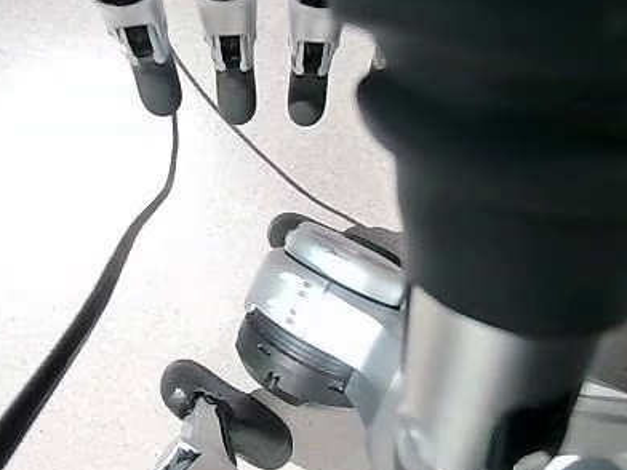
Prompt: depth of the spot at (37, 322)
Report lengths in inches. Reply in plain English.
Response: Along the camera's viewing axis, the spot at (37, 322) is 24.3 in out.

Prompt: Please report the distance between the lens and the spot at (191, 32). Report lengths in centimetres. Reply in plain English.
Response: In camera coordinates, the spot at (191, 32) has a depth of 65.4 cm.

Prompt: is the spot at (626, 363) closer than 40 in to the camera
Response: Yes

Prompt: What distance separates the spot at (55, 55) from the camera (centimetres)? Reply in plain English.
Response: From where the picture was taken, the spot at (55, 55) is about 62.9 cm away.

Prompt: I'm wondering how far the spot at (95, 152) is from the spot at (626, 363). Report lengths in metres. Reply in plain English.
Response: Taking depth into account, the spot at (626, 363) and the spot at (95, 152) are 0.769 m apart.

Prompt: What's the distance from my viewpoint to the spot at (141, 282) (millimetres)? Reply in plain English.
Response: The spot at (141, 282) lies at roughly 632 mm from the camera.

